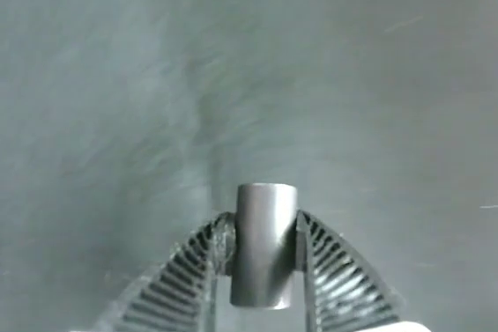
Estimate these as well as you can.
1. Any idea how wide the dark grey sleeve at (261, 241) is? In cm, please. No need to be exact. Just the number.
2
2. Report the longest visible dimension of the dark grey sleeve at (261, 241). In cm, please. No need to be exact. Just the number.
4
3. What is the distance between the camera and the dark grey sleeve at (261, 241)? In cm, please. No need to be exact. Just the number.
12
